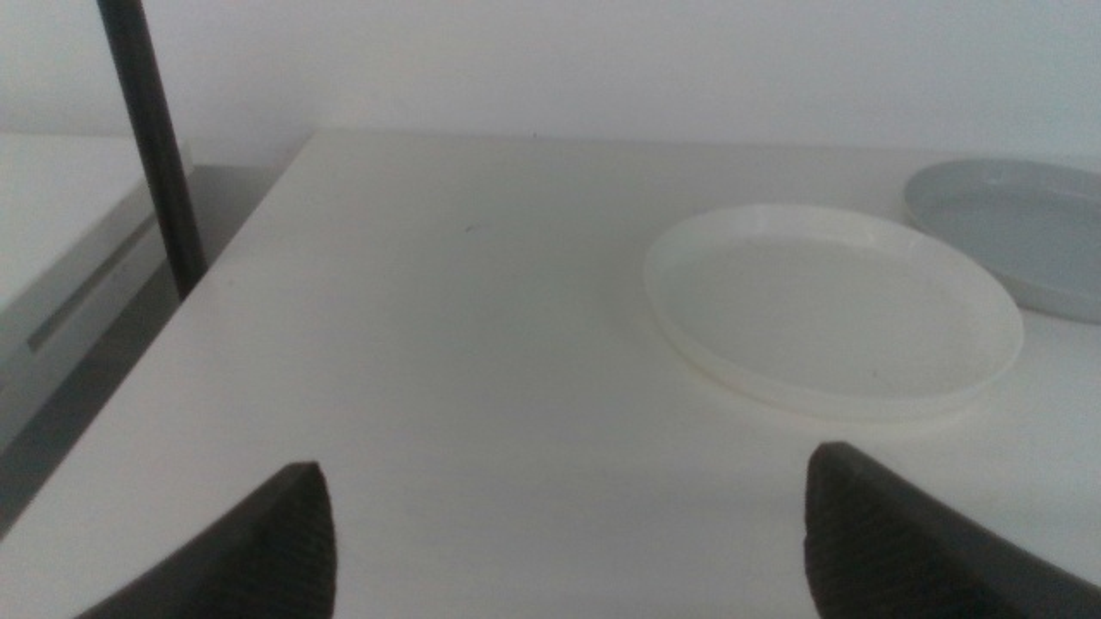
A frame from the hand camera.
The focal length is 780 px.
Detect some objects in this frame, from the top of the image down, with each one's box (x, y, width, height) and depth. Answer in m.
black pole: [98, 0, 108, 299]; 0.360 m
gray round tray: [905, 160, 196, 163]; 0.511 m
white round tray: [645, 205, 379, 216]; 0.417 m

